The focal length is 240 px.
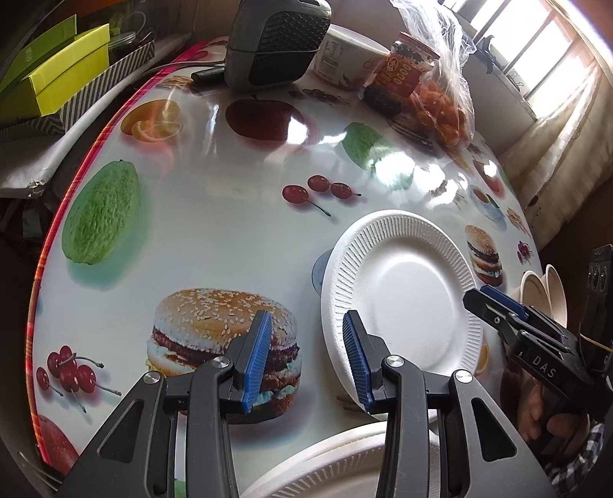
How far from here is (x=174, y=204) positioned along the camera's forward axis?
0.147m

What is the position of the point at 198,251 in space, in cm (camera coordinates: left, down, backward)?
(6.9, -0.4, -14.2)

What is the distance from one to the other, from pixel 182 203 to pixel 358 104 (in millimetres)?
280

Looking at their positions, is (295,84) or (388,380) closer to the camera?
(388,380)

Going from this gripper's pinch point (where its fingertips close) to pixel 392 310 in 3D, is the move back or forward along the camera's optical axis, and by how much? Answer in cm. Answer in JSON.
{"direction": "forward", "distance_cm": 3.5}

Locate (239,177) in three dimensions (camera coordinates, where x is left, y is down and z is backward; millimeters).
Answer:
(51, -63, -172)

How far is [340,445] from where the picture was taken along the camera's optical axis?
9.6cm

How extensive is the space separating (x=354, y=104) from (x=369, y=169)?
13.7 cm

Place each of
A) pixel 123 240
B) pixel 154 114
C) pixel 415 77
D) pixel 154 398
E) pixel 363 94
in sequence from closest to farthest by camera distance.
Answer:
1. pixel 154 398
2. pixel 123 240
3. pixel 154 114
4. pixel 415 77
5. pixel 363 94

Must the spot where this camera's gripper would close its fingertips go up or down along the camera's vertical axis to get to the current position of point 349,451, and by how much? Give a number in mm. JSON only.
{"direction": "down", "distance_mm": 65}

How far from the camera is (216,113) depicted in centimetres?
19.3

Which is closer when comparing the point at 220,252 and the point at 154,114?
the point at 220,252

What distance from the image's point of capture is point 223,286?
0.139 m

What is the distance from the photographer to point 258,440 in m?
0.109

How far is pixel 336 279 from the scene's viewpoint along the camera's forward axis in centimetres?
14.9

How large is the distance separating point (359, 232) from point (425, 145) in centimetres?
24.8

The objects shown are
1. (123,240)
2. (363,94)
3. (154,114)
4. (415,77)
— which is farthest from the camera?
(363,94)

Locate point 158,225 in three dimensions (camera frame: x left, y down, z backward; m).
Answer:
(0.100, -0.022, -0.139)

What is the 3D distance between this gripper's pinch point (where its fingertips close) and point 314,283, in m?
0.033

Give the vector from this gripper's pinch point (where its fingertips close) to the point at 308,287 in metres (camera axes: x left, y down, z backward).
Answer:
(-0.002, -0.015, -0.025)

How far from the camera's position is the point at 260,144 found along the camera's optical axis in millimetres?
192

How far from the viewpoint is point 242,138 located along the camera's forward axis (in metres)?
0.189

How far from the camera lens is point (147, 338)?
112 millimetres

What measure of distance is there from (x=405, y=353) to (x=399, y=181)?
0.569 ft

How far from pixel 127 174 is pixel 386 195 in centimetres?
23.4

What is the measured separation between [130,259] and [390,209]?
0.712 ft

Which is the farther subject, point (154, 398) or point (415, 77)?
point (415, 77)
